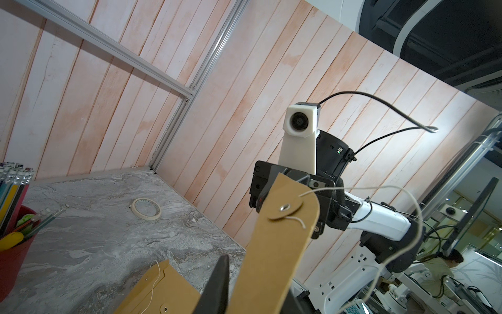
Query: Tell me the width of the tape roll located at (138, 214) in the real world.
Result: 9.4cm
